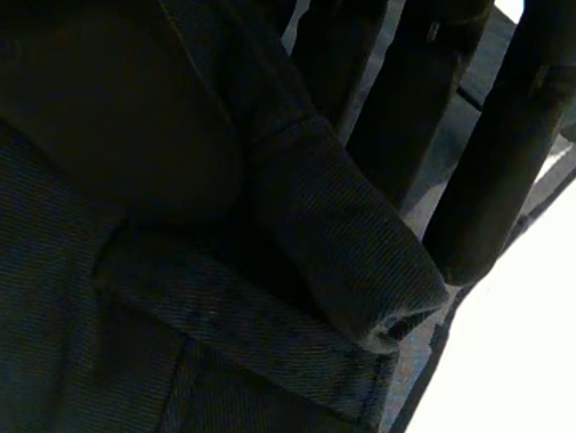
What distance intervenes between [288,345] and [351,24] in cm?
7.5

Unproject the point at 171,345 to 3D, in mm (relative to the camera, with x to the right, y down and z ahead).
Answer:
(-18, 20, 94)

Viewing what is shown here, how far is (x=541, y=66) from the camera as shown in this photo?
0.12 m

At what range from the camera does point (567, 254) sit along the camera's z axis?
0.811 feet

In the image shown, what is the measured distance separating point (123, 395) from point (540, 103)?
9.1cm

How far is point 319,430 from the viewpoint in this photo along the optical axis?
0.10 metres

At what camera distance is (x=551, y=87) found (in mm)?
120

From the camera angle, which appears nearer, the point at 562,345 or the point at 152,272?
the point at 152,272

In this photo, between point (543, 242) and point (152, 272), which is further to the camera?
point (543, 242)

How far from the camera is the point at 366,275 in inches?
3.29

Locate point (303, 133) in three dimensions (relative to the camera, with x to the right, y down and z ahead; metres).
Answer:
(0.002, -0.011, 0.089)

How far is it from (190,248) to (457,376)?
112mm

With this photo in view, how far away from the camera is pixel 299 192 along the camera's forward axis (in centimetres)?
8.8

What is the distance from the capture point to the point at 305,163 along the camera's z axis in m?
0.09

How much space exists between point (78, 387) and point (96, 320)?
11mm

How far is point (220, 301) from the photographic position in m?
0.09

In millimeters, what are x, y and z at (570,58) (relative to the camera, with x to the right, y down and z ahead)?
(51, -28, 117)

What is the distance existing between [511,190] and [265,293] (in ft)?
0.19

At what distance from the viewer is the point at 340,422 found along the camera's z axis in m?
0.10

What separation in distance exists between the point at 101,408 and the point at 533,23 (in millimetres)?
100
